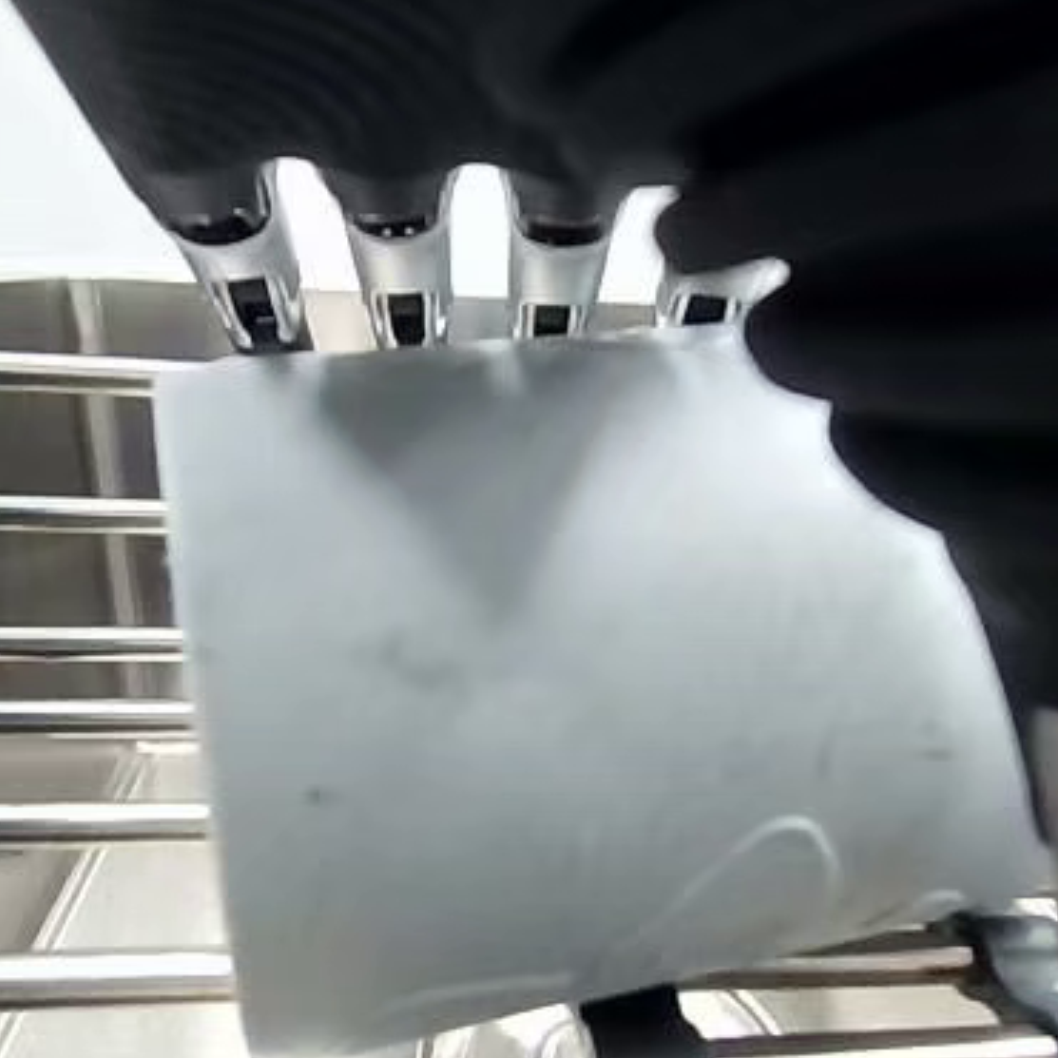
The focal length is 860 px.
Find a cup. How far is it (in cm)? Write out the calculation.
Position in the image: (560, 720)
Endpoints: (525, 343), (653, 981)
Span in pixels = sqrt((653 - 525)**2 + (981 - 343)**2) = 651 px
Physical span ~ 8.1 cm
Distance = focal length * physical span / span in pixels = 860 * 8.1 / 651 = 10.7 cm
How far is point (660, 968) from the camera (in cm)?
10.5
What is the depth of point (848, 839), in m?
0.107
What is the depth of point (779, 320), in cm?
6.4
